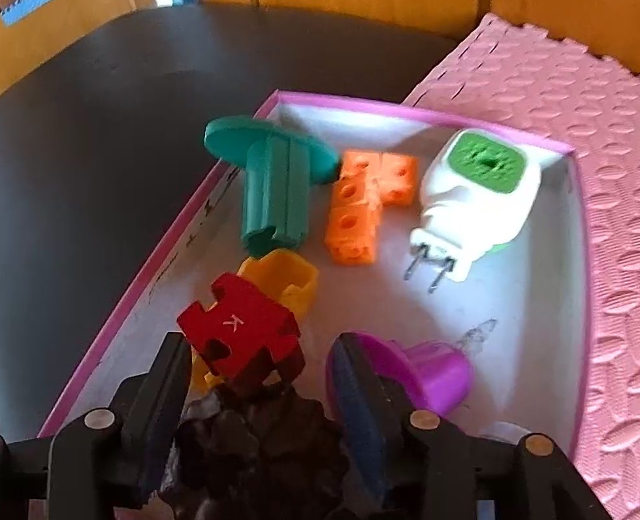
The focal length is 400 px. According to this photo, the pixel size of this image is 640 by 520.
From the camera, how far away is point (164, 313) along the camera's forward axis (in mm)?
185

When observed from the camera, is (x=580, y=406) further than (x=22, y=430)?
No

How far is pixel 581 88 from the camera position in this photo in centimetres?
26.9

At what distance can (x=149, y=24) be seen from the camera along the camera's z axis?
59.3 centimetres

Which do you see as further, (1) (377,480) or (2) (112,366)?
(2) (112,366)

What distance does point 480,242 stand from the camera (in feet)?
0.52

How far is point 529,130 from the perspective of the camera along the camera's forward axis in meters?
0.24

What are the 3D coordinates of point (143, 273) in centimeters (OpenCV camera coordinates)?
(-7.9, 0.7, 16.8)

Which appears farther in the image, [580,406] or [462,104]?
[462,104]

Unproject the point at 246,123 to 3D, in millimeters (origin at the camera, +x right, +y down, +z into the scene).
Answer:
(-34, -65, 183)

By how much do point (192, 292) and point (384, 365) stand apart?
4.35 inches

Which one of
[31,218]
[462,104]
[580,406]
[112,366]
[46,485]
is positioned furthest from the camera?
[31,218]

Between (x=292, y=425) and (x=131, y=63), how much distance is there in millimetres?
559

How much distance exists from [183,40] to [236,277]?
50.4 cm

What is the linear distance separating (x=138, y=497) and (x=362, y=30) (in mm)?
491

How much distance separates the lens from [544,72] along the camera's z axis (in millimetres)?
283

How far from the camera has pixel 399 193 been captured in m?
0.20

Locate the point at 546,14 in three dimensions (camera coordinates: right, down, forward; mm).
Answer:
(252, -249, 317)

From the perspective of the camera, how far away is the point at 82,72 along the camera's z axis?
1.675 feet

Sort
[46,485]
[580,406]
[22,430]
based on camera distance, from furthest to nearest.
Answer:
[22,430]
[580,406]
[46,485]

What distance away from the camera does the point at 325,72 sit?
1.206ft

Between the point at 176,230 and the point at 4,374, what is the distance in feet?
0.59

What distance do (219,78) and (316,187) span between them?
25.5cm
